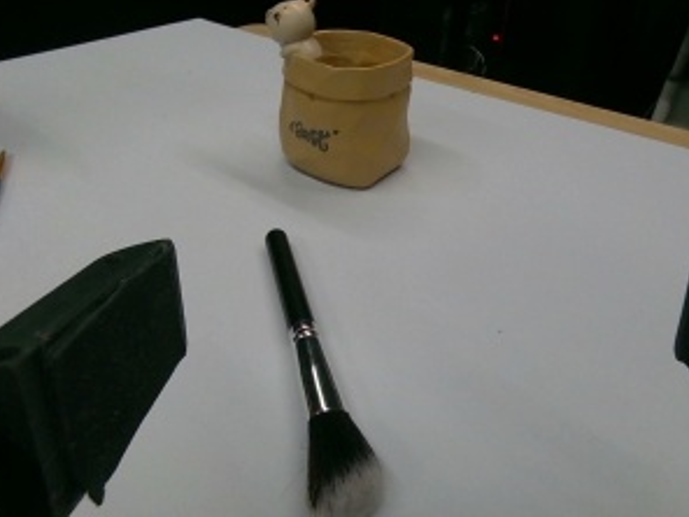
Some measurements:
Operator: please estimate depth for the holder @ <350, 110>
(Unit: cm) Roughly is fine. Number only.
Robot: 28
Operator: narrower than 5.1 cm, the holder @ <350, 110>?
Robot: No
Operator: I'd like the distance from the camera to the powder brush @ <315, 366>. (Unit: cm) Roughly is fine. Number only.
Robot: 19
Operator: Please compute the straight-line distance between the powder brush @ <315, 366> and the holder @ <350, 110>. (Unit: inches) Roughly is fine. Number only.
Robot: 6
